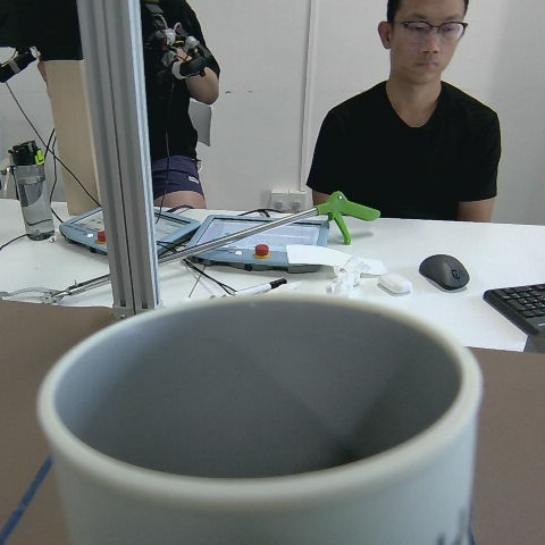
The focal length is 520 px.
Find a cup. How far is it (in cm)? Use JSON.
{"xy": [287, 419], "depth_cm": 14.0}
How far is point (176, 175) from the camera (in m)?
1.596
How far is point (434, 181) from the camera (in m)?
1.335
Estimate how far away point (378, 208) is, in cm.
139.4
